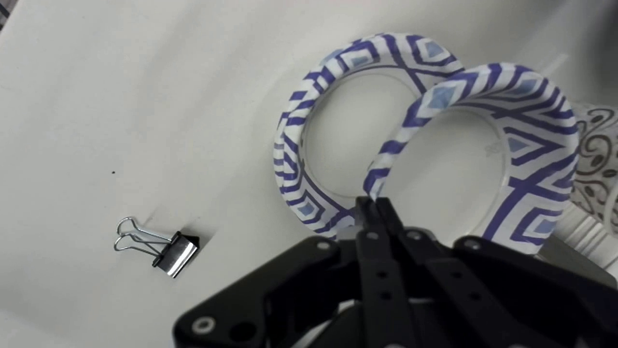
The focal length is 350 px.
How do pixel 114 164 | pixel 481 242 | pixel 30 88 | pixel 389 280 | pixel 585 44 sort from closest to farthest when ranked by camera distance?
1. pixel 389 280
2. pixel 481 242
3. pixel 30 88
4. pixel 114 164
5. pixel 585 44

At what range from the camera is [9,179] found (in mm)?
220

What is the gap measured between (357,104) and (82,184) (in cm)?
19.6

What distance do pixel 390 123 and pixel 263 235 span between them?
13.8cm

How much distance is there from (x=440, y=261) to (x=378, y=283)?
0.023 meters

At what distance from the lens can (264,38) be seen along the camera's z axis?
226 millimetres

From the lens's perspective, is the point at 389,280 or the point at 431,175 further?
the point at 431,175

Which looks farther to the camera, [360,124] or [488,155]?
[488,155]

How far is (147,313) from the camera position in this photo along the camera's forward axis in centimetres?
29.8

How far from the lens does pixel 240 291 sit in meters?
0.098

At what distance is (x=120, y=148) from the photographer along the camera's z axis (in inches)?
9.08

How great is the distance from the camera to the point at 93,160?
22.9 centimetres

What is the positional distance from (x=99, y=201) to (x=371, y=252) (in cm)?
20.8

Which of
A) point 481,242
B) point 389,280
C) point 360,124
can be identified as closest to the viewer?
point 389,280

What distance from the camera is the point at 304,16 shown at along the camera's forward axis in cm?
22.7

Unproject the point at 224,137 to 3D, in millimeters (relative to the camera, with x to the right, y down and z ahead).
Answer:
(-61, -27, 247)

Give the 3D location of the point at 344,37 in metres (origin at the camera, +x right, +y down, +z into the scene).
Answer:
(0.023, -0.094, 0.240)

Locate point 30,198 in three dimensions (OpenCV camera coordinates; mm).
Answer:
(-181, 14, 229)

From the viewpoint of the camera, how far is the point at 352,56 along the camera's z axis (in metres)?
0.196

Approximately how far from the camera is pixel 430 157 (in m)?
0.313

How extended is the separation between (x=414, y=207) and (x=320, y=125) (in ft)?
0.436

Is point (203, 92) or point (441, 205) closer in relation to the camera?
point (203, 92)

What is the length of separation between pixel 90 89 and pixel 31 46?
34mm
